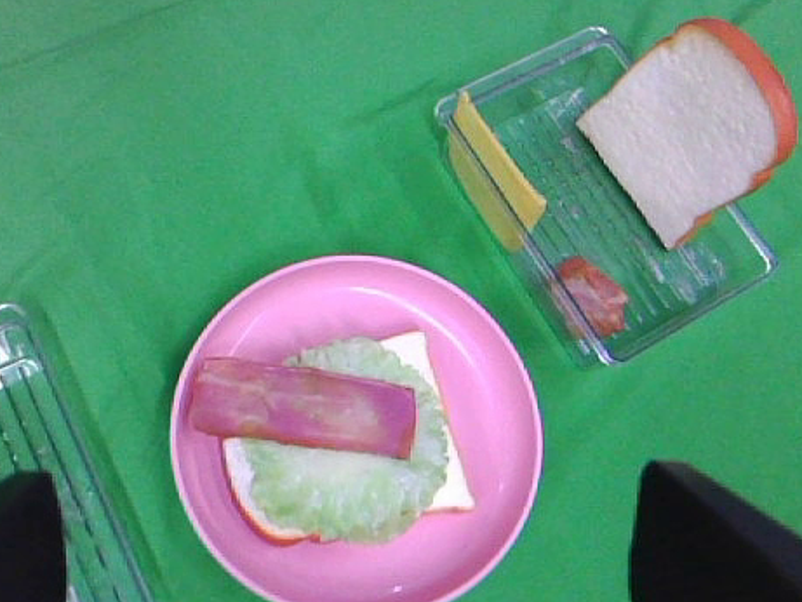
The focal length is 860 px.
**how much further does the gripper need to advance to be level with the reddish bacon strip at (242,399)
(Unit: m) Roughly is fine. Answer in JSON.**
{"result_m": 0.33}

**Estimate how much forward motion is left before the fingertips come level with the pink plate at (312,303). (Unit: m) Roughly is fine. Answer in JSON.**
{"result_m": 0.38}

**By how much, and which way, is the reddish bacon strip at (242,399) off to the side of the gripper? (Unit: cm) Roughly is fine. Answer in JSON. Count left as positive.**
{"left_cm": 5}

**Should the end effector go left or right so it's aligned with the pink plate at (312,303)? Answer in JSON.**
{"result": "left"}

